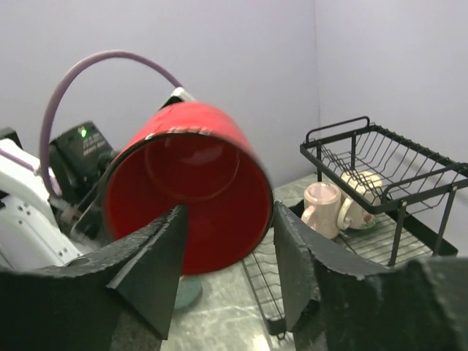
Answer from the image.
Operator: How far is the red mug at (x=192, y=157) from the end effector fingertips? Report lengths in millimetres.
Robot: Around 73 mm.
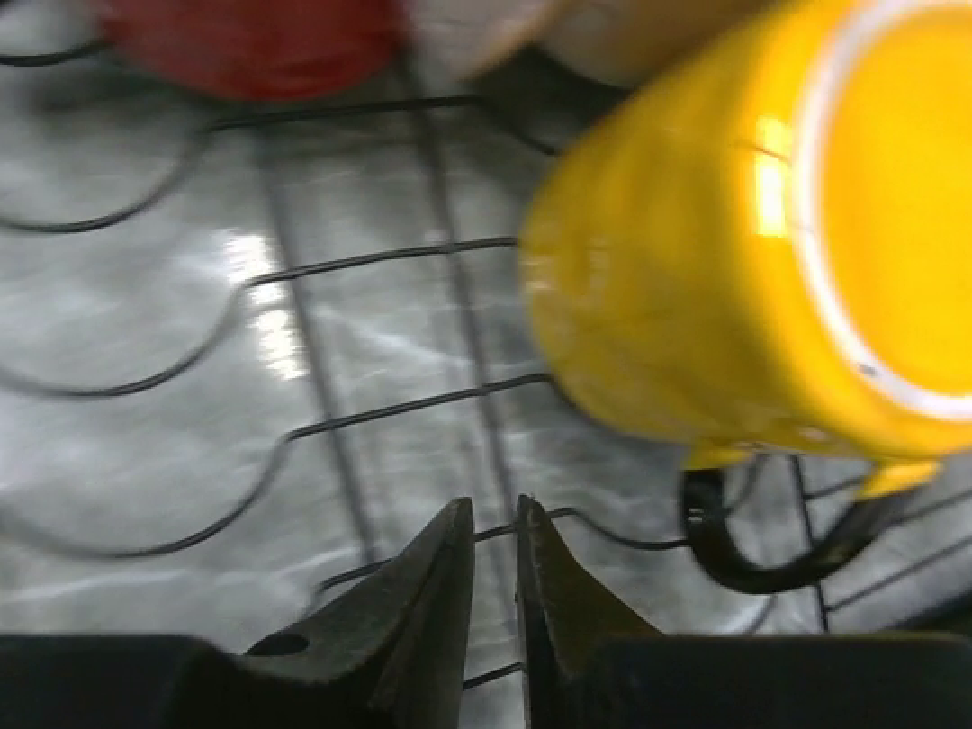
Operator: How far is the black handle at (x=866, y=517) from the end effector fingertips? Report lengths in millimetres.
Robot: Around 73 mm.
